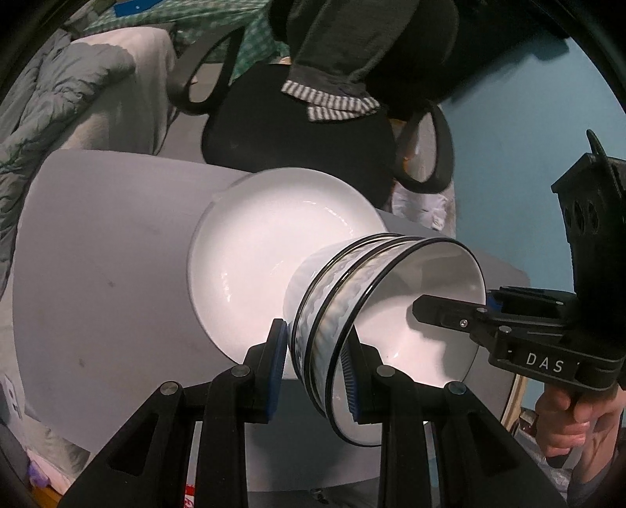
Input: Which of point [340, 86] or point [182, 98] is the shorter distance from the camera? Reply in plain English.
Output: Of point [340, 86] and point [182, 98], the shallower in depth is point [182, 98].
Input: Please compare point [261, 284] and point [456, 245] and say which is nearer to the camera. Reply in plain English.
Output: Of point [261, 284] and point [456, 245], the camera is closer to point [456, 245].
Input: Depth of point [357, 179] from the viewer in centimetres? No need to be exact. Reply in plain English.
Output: The depth of point [357, 179] is 53 centimetres.
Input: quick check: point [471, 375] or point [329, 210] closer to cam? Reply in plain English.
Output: Looking at point [471, 375] and point [329, 210], what sits nearer the lens is point [329, 210].
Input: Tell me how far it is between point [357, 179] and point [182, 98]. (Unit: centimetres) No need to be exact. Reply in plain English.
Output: Between point [357, 179] and point [182, 98], the distance is 42 centimetres.
